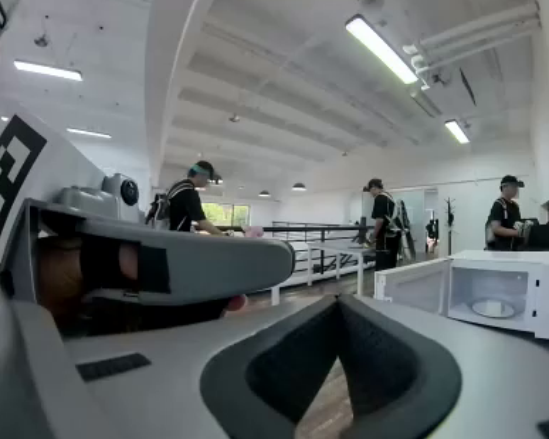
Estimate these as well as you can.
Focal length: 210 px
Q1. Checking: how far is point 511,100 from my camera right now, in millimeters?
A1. approx. 1667mm

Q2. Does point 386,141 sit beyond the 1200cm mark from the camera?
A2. no

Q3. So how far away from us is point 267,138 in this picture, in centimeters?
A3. approx. 561.0cm

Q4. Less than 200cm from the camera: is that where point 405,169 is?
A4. no

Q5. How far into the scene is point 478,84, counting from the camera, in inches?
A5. approx. 68.6in

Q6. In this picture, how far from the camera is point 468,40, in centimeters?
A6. approx. 94.9cm

